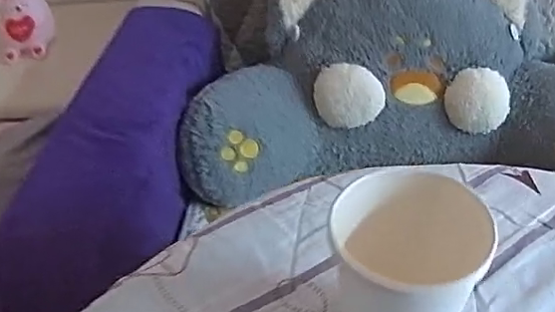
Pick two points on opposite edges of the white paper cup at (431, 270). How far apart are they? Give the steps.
Actual span ≈ 6.5 cm
Endpoints: (338, 283), (489, 263)
Span in pixels = √((489 - 338)² + (283 - 263)²) = 152 px
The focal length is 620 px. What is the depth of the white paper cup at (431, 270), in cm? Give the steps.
Distance from the camera = focal length · actual span / span in pixels = 620 · 6.5 / 152 = 26.5 cm
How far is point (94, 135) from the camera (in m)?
0.723
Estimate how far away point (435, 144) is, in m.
0.815
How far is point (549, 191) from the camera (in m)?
0.389
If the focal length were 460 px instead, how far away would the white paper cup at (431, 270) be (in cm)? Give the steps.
Distance from the camera = focal length · actual span / span in pixels = 460 · 6.5 / 152 = 19.7 cm
